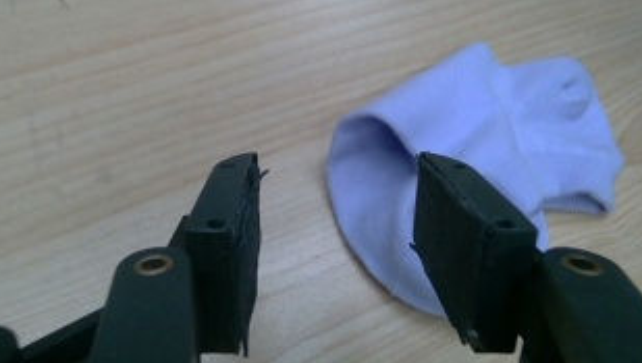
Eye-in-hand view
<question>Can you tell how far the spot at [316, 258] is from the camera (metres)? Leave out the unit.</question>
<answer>0.156</answer>
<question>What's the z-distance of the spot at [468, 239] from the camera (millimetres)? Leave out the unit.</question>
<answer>80</answer>
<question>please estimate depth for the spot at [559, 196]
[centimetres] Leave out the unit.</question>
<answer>17.3</answer>
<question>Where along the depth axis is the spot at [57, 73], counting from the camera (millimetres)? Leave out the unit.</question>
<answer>177</answer>
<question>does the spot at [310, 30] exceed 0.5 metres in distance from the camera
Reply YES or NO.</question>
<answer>NO.</answer>
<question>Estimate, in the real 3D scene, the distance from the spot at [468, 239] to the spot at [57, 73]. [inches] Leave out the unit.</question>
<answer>6.9</answer>
